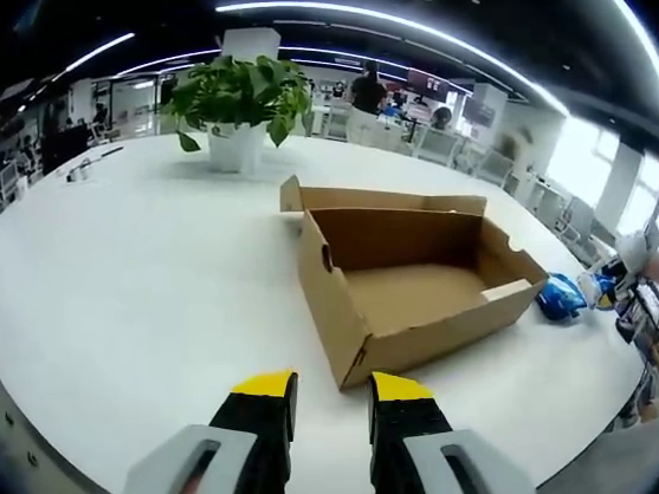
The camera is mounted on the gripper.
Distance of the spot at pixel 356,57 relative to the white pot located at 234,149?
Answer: 586.0 cm
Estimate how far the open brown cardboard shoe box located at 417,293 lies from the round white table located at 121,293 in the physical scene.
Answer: 37.1 cm
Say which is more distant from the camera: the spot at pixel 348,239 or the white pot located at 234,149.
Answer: the white pot located at 234,149
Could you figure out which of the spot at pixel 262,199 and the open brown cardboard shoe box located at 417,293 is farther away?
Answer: the spot at pixel 262,199
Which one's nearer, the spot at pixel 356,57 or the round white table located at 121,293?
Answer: the round white table located at 121,293
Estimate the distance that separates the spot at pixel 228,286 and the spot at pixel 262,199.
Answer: 23.4 cm
